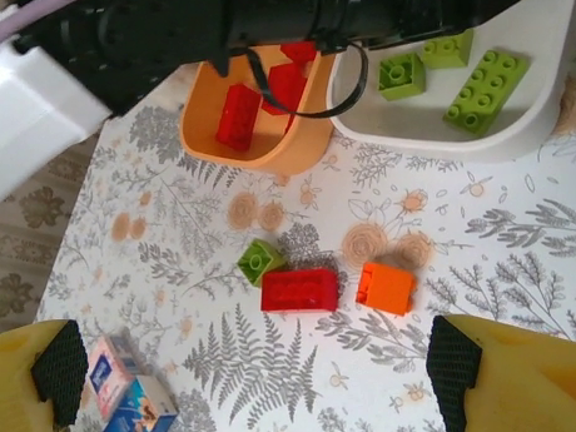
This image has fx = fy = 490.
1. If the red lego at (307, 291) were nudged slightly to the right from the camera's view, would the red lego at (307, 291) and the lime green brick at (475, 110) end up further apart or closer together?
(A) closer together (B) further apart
A
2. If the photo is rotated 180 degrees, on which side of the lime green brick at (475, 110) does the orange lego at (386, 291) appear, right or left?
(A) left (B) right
B
